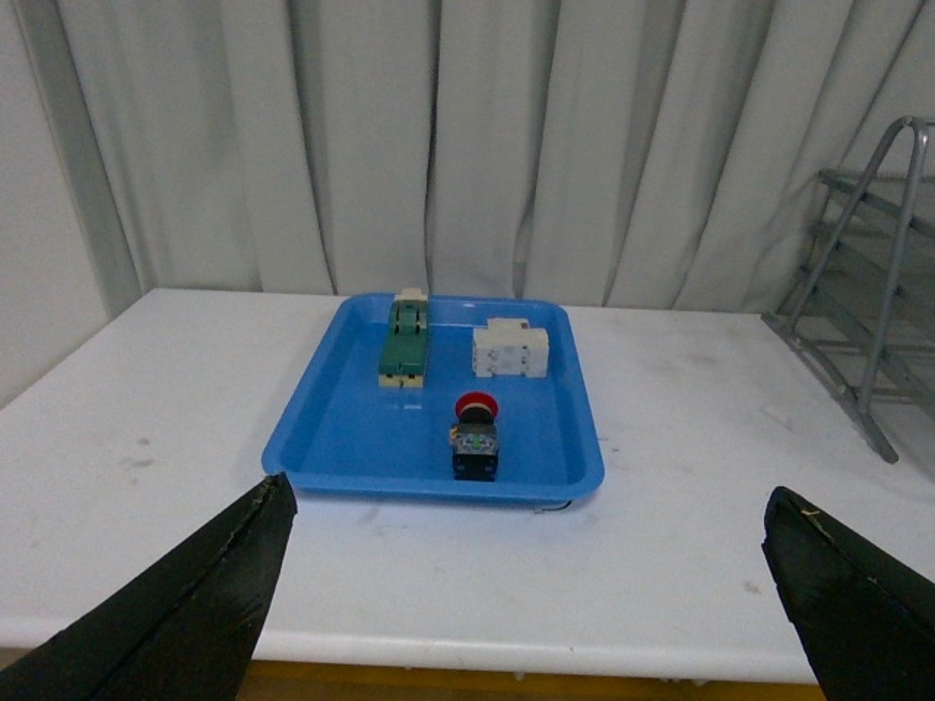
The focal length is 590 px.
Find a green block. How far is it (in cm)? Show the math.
Pixel: (403, 345)
Edge pixels: (386, 336), (428, 340)
Span in pixels = √((428 - 386)² + (340 - 336)²) = 42 px
Actual span ≈ 4.3 cm
Distance from the camera = focal length · actual span / span in pixels = 590 · 4.3 / 42 = 60.4 cm
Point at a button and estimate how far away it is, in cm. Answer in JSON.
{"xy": [475, 434], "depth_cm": 46.5}
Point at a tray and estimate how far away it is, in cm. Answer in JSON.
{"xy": [351, 437], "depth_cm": 51.0}
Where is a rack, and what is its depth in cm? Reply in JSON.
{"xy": [830, 380], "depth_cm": 61.0}
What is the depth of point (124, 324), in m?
0.675
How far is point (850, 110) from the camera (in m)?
0.595
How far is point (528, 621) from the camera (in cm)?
36.5
